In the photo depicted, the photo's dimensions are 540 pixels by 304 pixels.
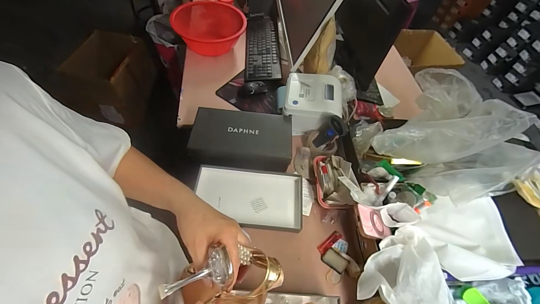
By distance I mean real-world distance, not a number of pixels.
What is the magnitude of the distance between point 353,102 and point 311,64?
216 mm

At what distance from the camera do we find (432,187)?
58.8 centimetres

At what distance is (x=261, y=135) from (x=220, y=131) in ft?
0.406

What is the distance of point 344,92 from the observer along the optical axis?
2.890 feet

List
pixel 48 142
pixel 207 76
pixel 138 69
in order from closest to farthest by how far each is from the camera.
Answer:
pixel 48 142 → pixel 207 76 → pixel 138 69

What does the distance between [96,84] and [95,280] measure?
1342 mm

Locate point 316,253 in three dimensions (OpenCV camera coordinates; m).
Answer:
(0.121, 0.266, 0.616)

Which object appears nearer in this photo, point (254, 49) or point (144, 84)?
point (254, 49)

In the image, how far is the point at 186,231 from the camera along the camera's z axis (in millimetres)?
316

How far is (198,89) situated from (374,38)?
2.121ft

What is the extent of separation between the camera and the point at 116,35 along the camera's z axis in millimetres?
1347

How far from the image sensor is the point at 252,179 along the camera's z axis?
28.22 inches

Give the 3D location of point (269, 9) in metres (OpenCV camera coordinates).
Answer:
(-0.001, -0.677, 1.118)

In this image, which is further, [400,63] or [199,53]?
[400,63]

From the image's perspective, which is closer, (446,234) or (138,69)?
(446,234)

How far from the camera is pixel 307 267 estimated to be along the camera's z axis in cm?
59.6

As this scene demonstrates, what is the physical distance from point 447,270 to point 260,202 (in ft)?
1.469

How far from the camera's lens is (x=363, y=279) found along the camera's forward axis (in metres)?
0.510

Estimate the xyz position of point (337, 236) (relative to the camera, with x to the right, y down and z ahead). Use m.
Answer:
(0.185, 0.232, 0.643)

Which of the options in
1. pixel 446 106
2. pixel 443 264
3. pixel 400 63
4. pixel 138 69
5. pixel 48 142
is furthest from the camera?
pixel 138 69

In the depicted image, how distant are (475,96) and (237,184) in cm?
70.6

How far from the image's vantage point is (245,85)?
0.895m

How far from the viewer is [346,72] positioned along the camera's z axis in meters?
0.905
